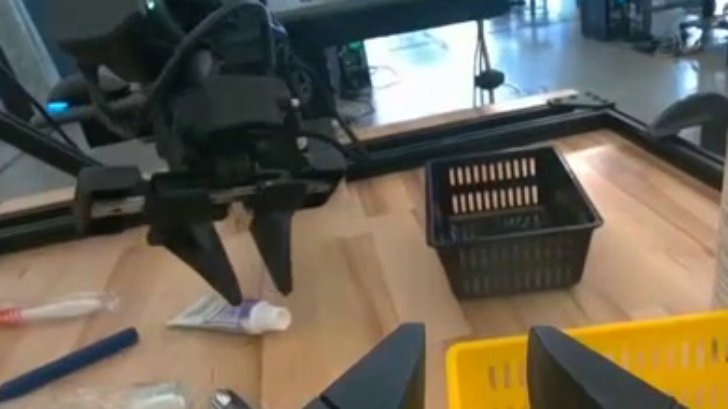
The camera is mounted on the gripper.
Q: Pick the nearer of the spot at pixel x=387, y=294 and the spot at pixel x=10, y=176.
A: The spot at pixel x=387, y=294
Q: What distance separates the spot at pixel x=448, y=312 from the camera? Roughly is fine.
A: About 0.40 m
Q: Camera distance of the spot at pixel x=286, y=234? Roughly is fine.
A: About 0.43 m
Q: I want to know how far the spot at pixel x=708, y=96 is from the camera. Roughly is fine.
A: About 0.58 m
